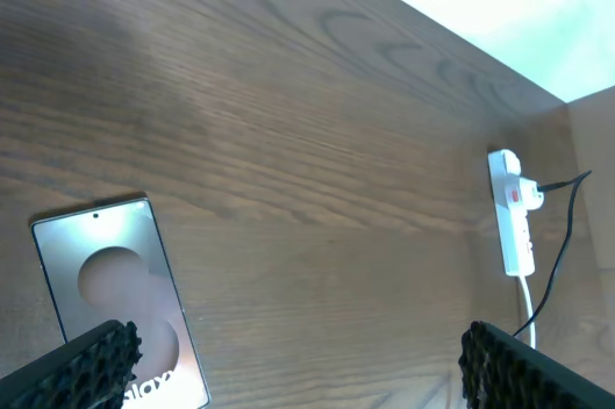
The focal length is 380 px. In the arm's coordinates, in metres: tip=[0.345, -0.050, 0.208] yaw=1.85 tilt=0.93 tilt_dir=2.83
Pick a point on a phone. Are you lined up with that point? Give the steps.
Phone: at (112, 279)
Spot straight below the gripper: (113, 322)
Gap right in the image ≈ -0.008 m
Gap up in the image ≈ 0.028 m
Image right, in the arm's axes = (cos(yaw), sin(yaw)) = (cos(1.85), sin(1.85)) = (-0.276, 0.961)
Image up, in the arm's axes = (-sin(yaw), cos(yaw)) = (-0.961, -0.276)
Move = gap right · image right + gap up · image up = -0.008 · (-0.276, 0.961) + 0.028 · (-0.961, -0.276) = (-0.025, -0.015) m
New position = tip + move = (0.345, -0.050) + (-0.025, -0.015) = (0.320, -0.065) m
Distance to move = √((-0.025)² + (-0.015)²) = 0.029 m
Lined up (within 0.02 m)? 0.029 ≥ 0.02, so no
